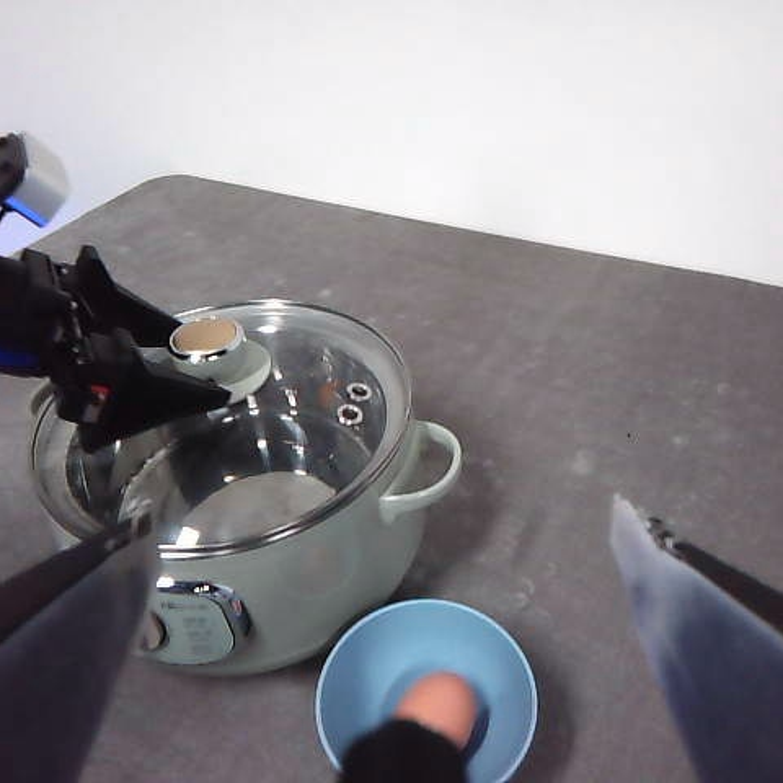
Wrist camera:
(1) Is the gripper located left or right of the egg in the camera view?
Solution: left
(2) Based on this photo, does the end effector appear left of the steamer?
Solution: no
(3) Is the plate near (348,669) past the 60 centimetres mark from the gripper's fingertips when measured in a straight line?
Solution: no
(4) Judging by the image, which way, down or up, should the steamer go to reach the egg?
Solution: down
